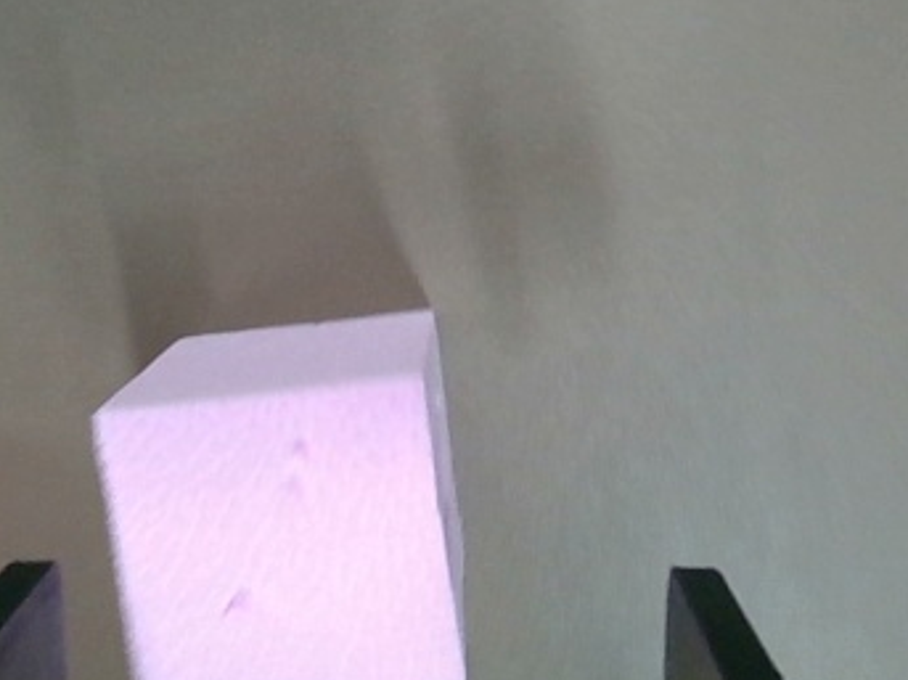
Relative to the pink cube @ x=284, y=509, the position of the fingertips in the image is lower.
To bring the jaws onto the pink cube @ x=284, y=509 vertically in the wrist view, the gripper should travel 1.9 centimetres up.
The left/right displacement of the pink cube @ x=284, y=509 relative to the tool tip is 1.3 centimetres left.
